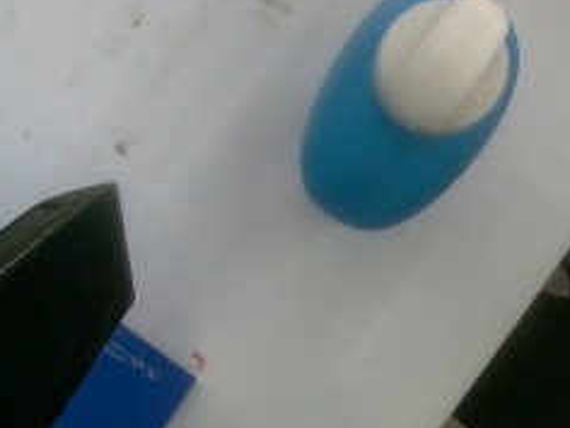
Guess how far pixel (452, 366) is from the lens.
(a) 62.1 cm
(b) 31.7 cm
b
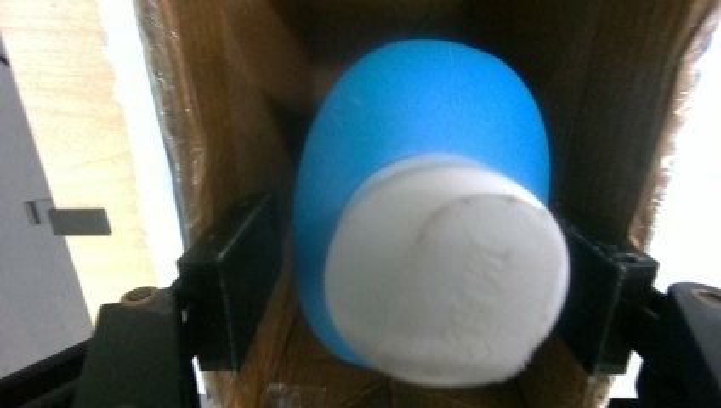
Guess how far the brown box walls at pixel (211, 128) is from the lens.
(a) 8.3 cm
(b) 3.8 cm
a
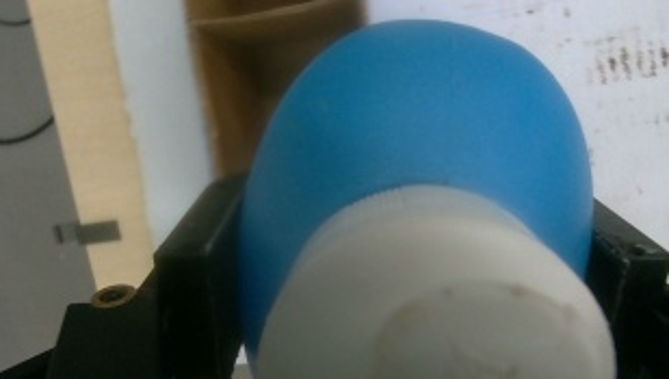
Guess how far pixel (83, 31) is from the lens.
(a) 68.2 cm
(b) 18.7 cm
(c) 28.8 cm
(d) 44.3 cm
d
